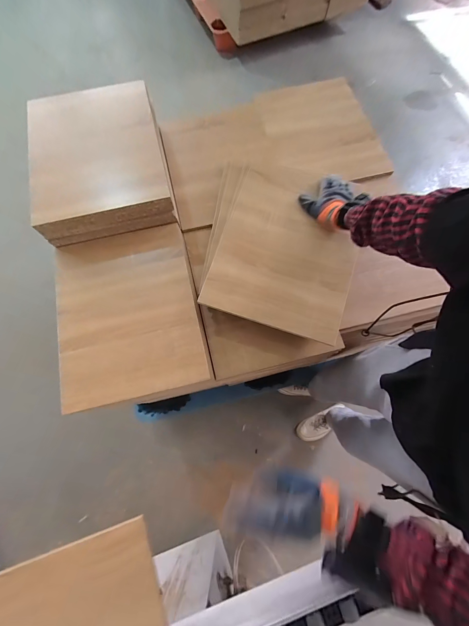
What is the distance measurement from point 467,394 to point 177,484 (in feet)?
3.677

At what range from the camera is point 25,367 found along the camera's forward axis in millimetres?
1429

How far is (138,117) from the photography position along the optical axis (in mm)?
719

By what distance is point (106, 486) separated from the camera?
44.14 inches

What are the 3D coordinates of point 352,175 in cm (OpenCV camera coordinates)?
(36.9, -42.6, 86.6)

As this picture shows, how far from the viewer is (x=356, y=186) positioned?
77.1 centimetres

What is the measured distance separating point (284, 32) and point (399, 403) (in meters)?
2.643

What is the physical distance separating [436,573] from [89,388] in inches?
25.09

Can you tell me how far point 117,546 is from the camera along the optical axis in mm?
366

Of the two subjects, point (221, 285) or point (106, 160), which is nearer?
point (221, 285)

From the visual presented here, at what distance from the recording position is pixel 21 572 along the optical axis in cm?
35.3

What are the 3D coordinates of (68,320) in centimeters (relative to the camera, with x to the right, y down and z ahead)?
(-39.5, 2.0, 64.1)

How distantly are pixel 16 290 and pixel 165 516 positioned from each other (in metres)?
1.376

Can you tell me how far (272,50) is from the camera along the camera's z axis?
77.16 inches

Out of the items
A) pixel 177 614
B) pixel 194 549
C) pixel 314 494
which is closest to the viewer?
pixel 314 494

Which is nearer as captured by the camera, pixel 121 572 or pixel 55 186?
pixel 121 572

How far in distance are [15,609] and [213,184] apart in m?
0.936

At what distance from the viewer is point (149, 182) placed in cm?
69.7

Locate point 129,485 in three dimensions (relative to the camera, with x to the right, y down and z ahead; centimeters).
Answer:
(-43.2, 71.3, 108.4)

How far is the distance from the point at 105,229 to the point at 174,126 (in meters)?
0.427

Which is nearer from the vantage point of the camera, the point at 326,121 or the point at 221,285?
the point at 221,285

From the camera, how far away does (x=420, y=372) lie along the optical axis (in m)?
0.434

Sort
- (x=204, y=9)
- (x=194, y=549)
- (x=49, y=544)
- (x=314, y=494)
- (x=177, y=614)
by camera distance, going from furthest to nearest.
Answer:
1. (x=204, y=9)
2. (x=49, y=544)
3. (x=194, y=549)
4. (x=177, y=614)
5. (x=314, y=494)
